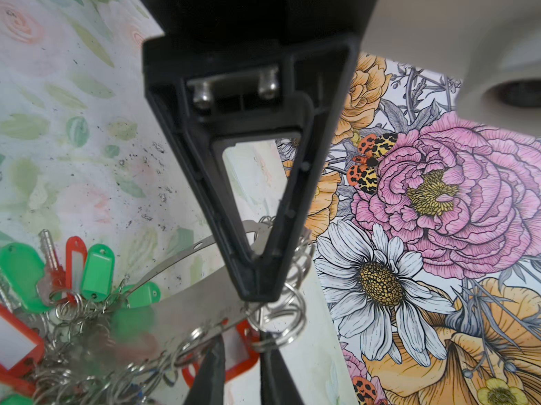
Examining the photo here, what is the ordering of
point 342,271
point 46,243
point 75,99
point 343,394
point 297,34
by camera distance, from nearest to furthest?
point 297,34 → point 46,243 → point 75,99 → point 343,394 → point 342,271

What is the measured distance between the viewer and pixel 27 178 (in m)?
0.156

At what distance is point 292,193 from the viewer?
0.077 m

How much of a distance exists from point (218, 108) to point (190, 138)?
0.013 m

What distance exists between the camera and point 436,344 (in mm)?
525

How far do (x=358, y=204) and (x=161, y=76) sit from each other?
0.642m

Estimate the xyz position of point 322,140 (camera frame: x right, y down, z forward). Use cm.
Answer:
(1.4, -1.7, 7.1)

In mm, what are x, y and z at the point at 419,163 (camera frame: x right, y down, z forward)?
(349, -86, 611)

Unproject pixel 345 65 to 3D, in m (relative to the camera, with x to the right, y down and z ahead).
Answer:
(0.019, -0.034, 0.066)

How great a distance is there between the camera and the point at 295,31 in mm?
64

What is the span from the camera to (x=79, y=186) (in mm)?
187

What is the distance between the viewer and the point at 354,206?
657 millimetres

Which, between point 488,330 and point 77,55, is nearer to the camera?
point 77,55

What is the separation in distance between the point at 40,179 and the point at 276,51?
0.209 m

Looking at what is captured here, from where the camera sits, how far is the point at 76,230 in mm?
171

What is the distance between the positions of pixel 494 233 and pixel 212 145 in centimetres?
64.4

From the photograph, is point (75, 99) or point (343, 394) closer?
point (75, 99)

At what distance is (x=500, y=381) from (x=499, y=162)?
396mm

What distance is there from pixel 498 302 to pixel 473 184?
0.224 m

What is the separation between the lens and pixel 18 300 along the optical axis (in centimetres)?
12.4

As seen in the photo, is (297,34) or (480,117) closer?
(297,34)

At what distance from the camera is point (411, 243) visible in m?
0.584

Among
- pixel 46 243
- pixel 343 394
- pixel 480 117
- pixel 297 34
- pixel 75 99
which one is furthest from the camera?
pixel 343 394
